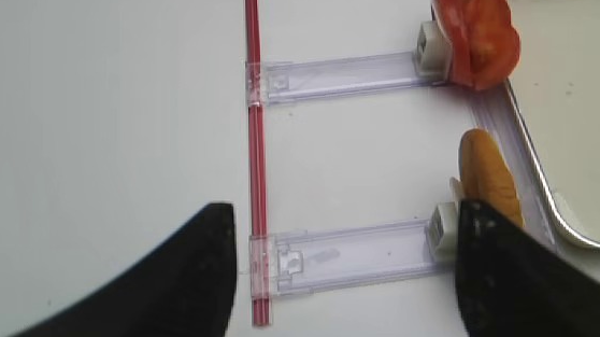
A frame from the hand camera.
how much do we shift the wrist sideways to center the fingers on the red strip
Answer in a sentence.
That's 0.060 meters to the left.
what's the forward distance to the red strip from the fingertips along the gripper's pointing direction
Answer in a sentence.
It's 0.239 meters.
